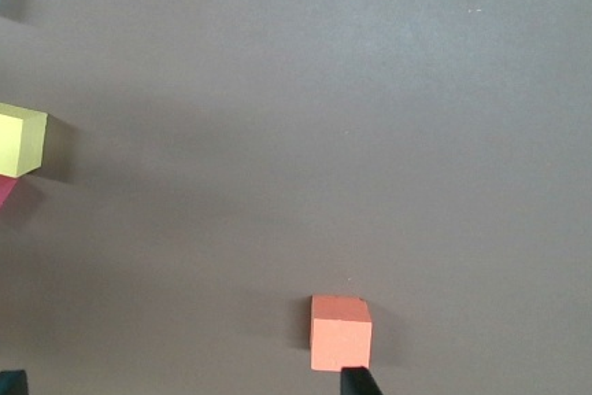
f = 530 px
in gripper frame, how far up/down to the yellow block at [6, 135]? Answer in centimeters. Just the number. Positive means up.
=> 6.3
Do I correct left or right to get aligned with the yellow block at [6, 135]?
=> left
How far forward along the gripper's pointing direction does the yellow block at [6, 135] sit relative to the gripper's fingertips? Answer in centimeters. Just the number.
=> 39.1
